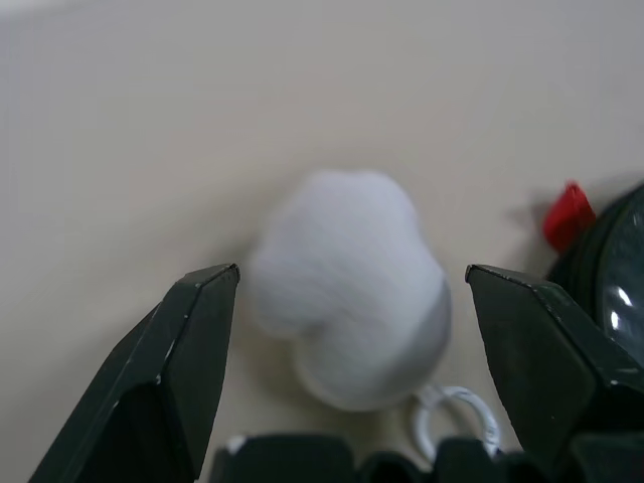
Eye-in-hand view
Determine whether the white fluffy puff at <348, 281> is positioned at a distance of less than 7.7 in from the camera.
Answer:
yep
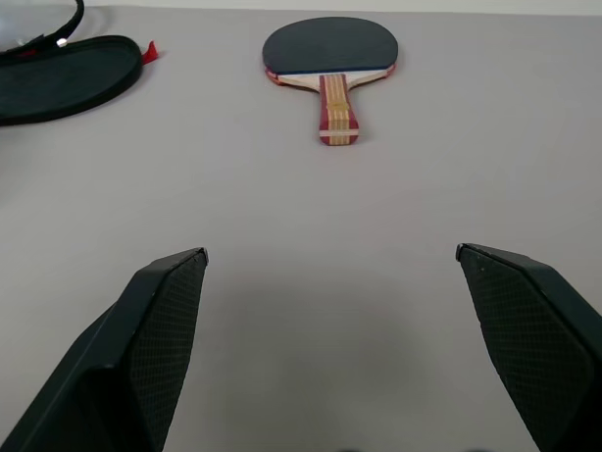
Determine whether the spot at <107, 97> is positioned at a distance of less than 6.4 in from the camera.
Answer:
nope
